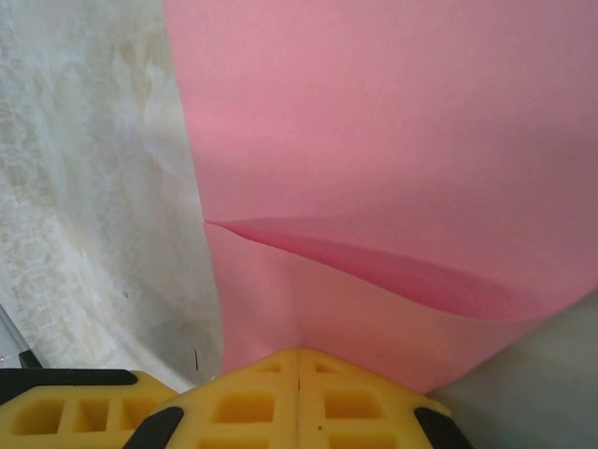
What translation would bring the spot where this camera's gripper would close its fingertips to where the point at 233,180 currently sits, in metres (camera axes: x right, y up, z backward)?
(-0.017, 0.048, 0.000)

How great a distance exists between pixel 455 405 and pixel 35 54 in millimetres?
208

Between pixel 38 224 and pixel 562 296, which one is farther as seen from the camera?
pixel 38 224

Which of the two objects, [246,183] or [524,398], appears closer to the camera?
[524,398]

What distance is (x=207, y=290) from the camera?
114 millimetres

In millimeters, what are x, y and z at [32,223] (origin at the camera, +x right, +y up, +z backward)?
(-176, 4, -240)

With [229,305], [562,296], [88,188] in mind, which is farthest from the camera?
[88,188]

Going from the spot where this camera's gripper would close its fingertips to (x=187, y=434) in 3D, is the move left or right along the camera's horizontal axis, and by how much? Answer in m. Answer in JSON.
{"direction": "left", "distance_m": 0.018}

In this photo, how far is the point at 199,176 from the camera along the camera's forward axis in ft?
0.336

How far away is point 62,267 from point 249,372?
194 mm

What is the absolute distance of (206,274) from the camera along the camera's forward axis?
0.113m

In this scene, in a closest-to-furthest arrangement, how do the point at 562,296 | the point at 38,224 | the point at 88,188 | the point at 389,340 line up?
the point at 562,296, the point at 389,340, the point at 88,188, the point at 38,224

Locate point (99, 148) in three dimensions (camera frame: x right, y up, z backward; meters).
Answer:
(-0.078, 0.031, -0.142)

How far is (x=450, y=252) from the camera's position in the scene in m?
0.061

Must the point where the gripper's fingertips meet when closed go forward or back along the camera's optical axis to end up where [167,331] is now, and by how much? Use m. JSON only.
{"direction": "forward", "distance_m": 0.047}

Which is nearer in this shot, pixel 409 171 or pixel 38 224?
pixel 409 171

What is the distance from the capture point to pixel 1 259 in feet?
1.156

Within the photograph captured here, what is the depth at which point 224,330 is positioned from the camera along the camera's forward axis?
11.3 centimetres

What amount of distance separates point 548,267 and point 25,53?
0.221 metres

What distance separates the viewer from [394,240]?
67 millimetres

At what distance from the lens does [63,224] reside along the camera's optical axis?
19.7 cm

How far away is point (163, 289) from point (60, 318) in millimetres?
172

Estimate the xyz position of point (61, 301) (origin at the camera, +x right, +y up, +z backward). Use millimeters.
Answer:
(-157, -48, -240)

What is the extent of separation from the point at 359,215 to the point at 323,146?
0.051 ft

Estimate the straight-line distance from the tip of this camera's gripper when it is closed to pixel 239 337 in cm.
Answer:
2.4

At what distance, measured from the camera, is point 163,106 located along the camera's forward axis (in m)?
0.106

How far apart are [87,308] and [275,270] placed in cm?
16.2
